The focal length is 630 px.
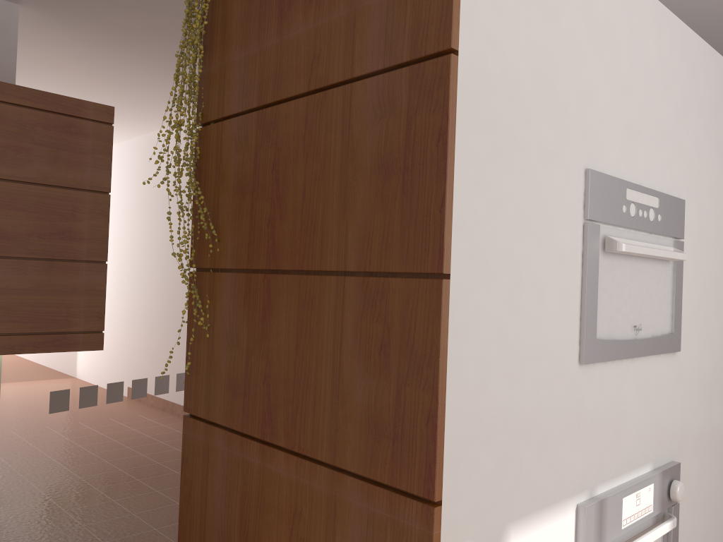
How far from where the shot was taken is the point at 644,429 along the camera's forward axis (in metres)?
1.72

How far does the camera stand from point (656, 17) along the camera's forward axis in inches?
68.4

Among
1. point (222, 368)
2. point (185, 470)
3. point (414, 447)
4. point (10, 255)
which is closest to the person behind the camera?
point (414, 447)

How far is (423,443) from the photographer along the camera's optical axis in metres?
1.12

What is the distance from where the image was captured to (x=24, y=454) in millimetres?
3983

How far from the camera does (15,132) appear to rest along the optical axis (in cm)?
278

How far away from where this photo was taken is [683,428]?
1923 mm

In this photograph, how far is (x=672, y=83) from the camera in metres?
1.82

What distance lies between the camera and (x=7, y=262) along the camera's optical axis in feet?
9.08

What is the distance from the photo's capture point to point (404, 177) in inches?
46.3

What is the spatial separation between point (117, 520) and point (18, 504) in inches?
22.8

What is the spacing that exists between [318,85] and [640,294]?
1.01 metres

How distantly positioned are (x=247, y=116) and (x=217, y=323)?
0.54 metres

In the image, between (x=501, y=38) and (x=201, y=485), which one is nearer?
(x=501, y=38)

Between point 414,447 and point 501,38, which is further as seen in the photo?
point 501,38

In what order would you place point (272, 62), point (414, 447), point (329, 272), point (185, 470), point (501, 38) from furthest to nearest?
point (185, 470)
point (272, 62)
point (329, 272)
point (501, 38)
point (414, 447)

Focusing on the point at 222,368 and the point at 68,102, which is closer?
the point at 222,368

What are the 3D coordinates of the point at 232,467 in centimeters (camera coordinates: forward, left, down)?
(155, 32, 49)

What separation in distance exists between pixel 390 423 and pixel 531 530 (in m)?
0.42

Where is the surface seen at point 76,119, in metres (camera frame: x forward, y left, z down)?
(2.96, 1.35, -0.72)

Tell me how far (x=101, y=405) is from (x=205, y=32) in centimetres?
469

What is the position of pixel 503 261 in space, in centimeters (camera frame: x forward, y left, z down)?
(123, -28, -2)

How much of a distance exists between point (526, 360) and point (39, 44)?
11.8ft
